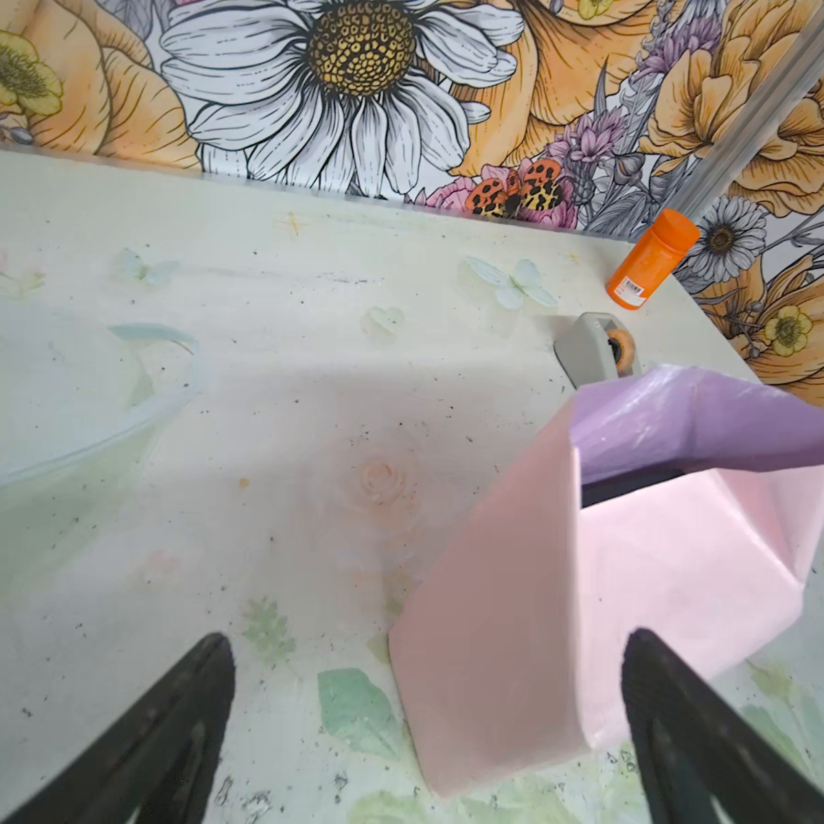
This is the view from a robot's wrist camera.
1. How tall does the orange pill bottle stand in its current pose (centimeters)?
10.9 cm.
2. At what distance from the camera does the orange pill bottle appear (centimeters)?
53.8 cm.
